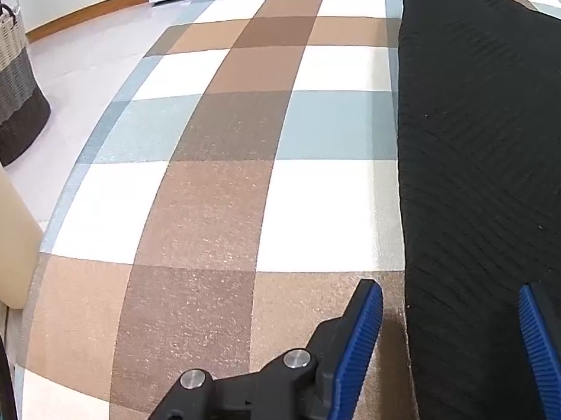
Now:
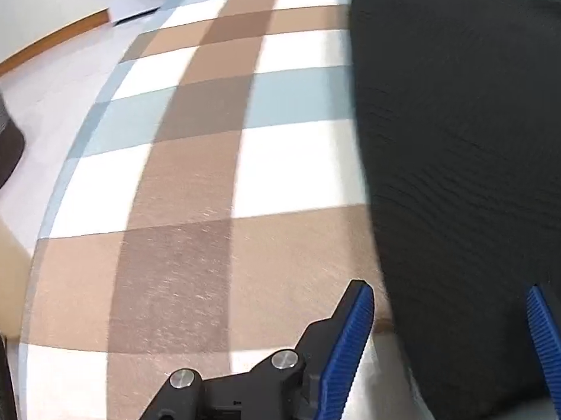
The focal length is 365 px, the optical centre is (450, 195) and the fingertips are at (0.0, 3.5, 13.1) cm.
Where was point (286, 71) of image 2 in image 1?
[327, 91]
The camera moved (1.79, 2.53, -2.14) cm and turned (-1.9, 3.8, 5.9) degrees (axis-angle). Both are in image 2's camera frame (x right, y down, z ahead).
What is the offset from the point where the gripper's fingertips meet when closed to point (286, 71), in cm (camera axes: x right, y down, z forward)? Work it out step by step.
Match in image 1: (327, 91)
Lens distortion: too large to triangulate
Depth by eye ≈ 25.3 cm
Right of the camera ≈ -12.8 cm
Down from the camera ≈ -9.7 cm
Offset = (right, down, depth) - fingertips = (-12.8, -9.7, 25.3) - (0.0, 3.5, 13.1) = (-12.8, -13.2, 12.2) cm
Between the fingers? no
